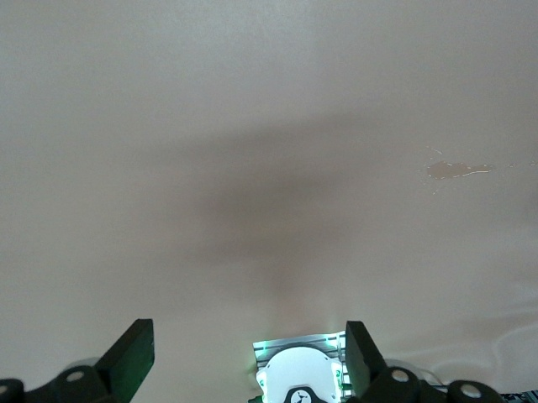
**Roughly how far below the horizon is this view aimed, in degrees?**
66

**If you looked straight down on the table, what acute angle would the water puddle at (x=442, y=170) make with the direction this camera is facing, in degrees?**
86

